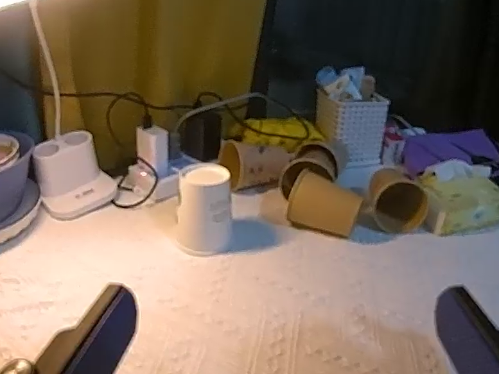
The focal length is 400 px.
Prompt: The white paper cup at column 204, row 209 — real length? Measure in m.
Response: Maybe 0.100 metres.

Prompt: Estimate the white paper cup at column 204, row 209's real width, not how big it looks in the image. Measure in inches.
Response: The white paper cup at column 204, row 209: about 2.3 inches.

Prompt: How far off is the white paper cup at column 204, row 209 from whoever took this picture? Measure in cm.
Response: Estimated at 40.1 centimetres.

